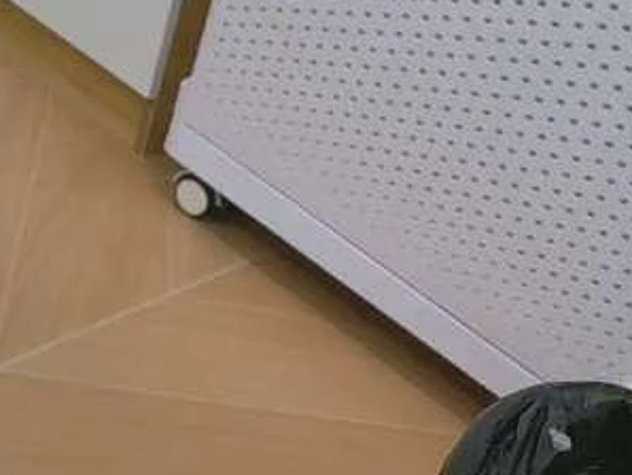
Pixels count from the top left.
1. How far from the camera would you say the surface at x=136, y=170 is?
Roughly 0.995 m
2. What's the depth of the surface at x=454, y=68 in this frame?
Roughly 0.718 m
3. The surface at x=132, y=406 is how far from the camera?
Roughly 0.693 m
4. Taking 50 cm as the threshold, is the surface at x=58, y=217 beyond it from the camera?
Yep
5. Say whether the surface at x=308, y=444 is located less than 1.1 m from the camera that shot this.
Yep
